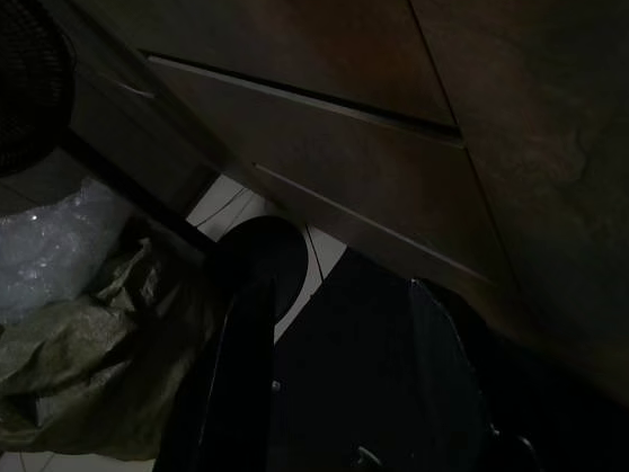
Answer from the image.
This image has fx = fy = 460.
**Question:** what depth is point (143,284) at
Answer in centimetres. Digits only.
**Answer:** 82.8

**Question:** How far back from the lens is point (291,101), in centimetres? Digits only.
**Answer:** 38.3

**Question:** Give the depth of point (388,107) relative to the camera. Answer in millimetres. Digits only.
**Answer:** 282

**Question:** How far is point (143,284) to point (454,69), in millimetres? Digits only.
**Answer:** 746

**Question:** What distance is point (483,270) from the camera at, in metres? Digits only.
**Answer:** 0.460

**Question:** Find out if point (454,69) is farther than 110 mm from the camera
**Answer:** Yes.

